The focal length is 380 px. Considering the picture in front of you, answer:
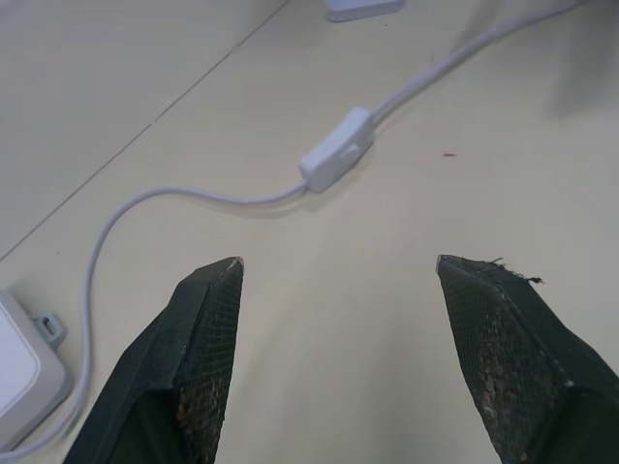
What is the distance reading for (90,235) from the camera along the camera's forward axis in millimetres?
265

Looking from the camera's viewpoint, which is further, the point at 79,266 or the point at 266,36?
the point at 266,36

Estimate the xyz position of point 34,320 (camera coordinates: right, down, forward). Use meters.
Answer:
(-0.166, 0.053, 0.227)

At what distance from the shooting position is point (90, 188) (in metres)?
0.295

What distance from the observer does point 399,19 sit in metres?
0.336

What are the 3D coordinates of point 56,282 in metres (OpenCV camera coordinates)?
(-0.165, 0.033, 0.247)

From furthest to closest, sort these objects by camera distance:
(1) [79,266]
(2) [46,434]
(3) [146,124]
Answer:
1. (3) [146,124]
2. (1) [79,266]
3. (2) [46,434]

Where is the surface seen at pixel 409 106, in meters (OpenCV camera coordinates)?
(0.070, -0.088, 0.267)

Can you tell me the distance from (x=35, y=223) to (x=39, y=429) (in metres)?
0.158

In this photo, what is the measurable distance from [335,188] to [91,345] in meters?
0.170

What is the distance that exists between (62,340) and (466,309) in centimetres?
22.9

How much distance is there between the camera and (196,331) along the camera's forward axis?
6.6cm

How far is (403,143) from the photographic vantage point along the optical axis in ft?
0.816

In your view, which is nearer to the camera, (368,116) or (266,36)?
(368,116)

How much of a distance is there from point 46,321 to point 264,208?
149 millimetres

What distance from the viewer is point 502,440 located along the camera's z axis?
0.232 ft

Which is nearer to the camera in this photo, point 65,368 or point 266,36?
point 65,368

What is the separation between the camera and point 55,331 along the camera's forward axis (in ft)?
0.727

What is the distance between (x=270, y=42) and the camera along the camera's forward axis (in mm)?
363

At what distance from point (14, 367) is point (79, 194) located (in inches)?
5.71

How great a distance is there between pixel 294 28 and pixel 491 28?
177mm

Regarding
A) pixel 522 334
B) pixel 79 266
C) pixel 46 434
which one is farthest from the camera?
pixel 79 266

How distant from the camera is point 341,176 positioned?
9.63 inches
